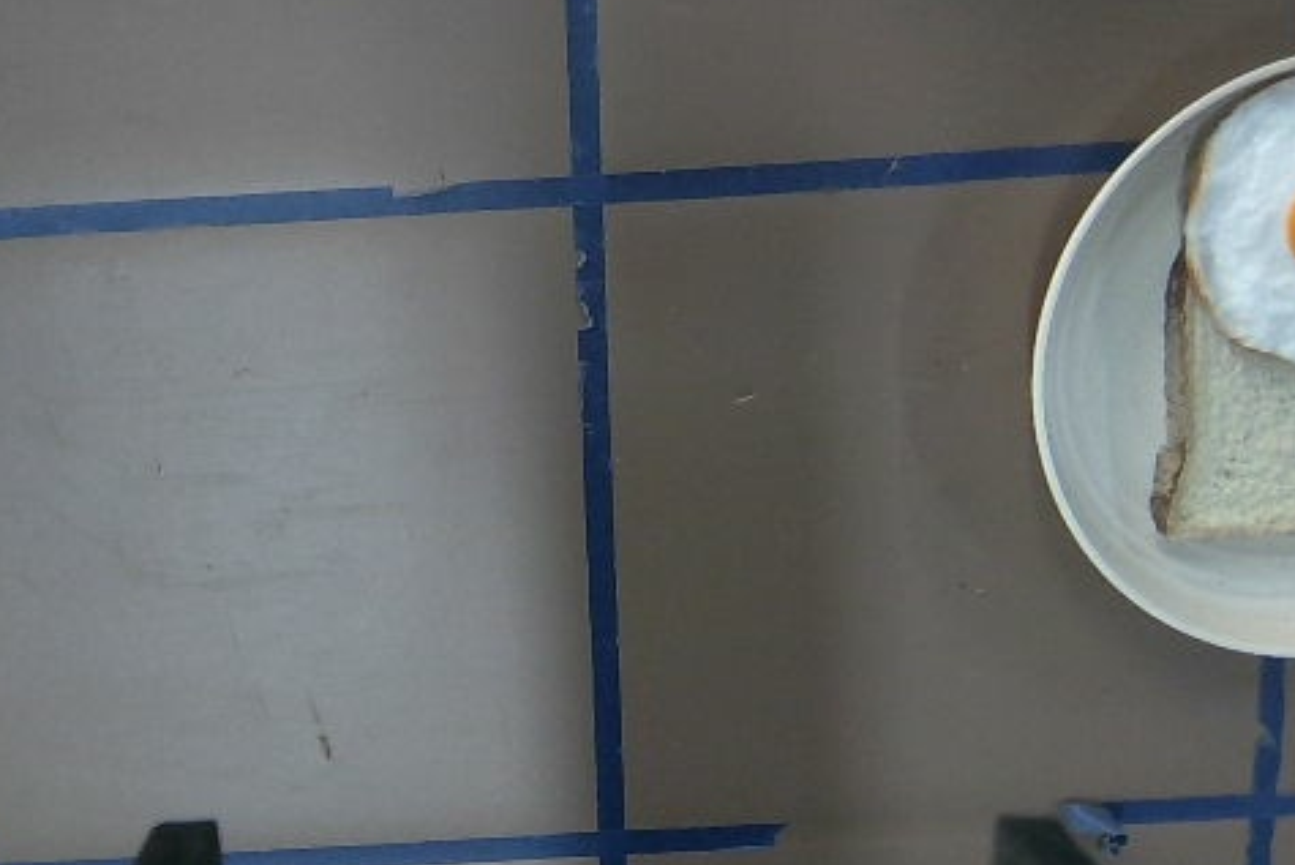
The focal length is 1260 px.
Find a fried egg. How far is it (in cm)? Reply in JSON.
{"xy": [1274, 208], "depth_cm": 39.1}
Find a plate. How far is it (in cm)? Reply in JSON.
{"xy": [1250, 596], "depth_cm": 43.7}
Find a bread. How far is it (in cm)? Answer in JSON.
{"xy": [1263, 446], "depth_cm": 41.7}
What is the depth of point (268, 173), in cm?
41.7
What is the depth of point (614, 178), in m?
0.418
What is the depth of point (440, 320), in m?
0.427
